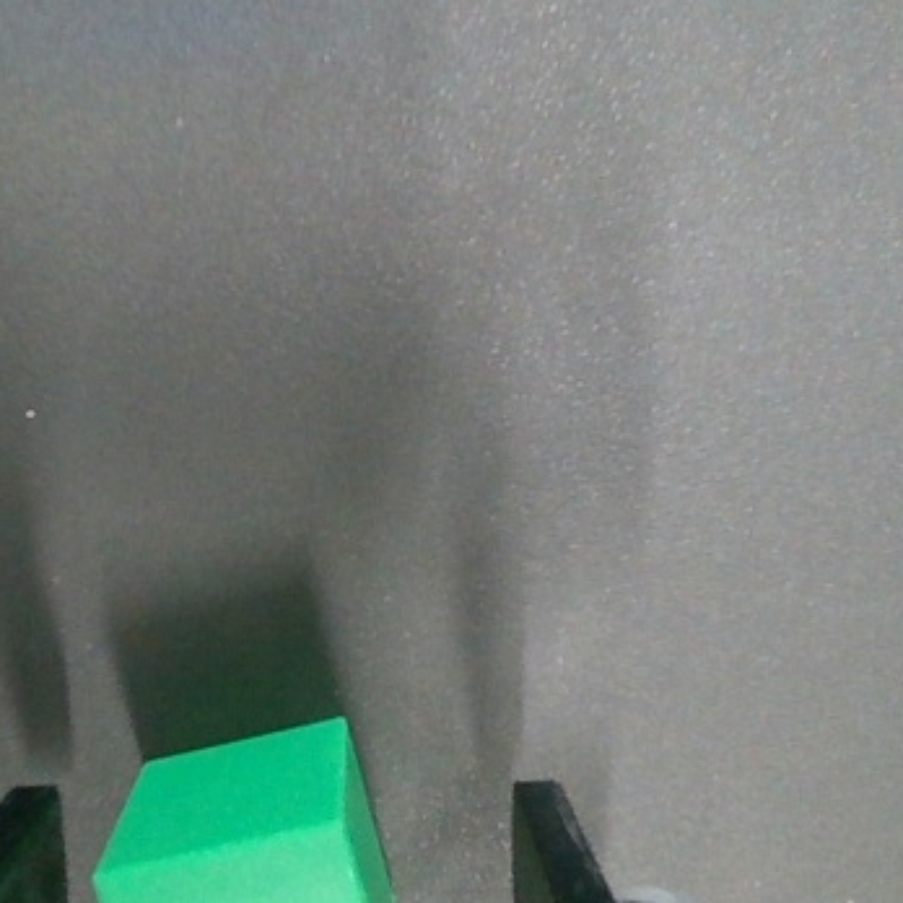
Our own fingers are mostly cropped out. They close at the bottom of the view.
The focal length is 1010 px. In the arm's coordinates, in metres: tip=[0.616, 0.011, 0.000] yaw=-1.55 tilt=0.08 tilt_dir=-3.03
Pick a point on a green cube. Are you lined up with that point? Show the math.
Green cube: pixel (245, 886)
Where the gripper would land: (290, 868)
Error right in the image ≈ -0.004 m
Error up in the image ≈ 0.016 m
Image right, in the arm's axes = (cos(yaw), sin(yaw)) = (cos(-1.55), sin(-1.55)) = (0.021, -1.000)
Image up, in the arm's axes = (-sin(yaw), cos(yaw)) = (1.000, 0.021)
Move = error right × image right + error up × image up = -0.004 × (0.021, -1.000) + 0.016 × (1.000, 0.021) = (0.016, 0.004) m
Goal = tip + move = (0.616, 0.011) + (0.016, 0.004) = (0.632, 0.015) m
Length of the move = √(0.016² + 0.004²) = 0.016 m
Lined up (within 0.02 m)? 0.016 < 0.02, so yes
